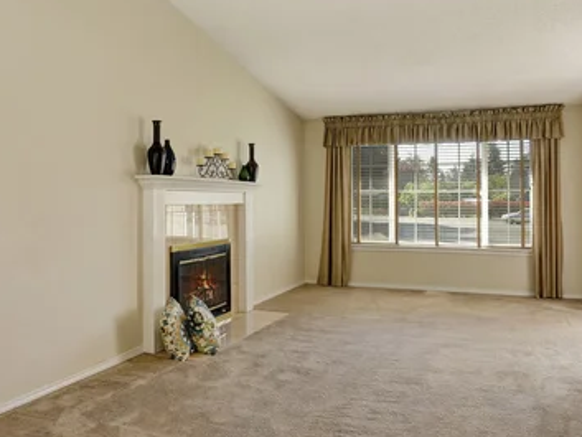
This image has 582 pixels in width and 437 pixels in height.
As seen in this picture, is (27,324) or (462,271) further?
(462,271)

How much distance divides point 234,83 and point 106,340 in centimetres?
296

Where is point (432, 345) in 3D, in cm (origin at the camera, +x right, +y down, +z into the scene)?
(114, 101, 431)

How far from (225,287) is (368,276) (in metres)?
2.68

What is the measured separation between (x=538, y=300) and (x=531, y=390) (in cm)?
319

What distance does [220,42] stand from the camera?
5.20 metres

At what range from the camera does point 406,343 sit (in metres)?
4.37

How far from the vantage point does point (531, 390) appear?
10.7 ft

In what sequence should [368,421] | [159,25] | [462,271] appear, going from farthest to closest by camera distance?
[462,271] → [159,25] → [368,421]

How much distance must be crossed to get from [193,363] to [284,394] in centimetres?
90

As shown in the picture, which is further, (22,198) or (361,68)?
(361,68)

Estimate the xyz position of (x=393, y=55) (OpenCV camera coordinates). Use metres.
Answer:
(1.00, -1.59, 5.17)

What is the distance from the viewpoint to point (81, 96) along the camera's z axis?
141 inches

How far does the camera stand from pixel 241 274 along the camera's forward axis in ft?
18.3

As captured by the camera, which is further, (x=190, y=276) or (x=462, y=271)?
(x=462, y=271)

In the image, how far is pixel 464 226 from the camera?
22.5 feet

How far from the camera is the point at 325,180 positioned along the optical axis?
7.35m

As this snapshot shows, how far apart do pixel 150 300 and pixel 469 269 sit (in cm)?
423

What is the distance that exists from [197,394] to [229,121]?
9.91 feet

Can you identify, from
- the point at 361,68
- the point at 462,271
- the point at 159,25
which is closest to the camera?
the point at 159,25

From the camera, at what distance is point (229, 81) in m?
5.49

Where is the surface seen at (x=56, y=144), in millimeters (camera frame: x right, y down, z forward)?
(-1469, -469, 3396)

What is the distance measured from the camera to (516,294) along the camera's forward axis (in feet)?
21.4
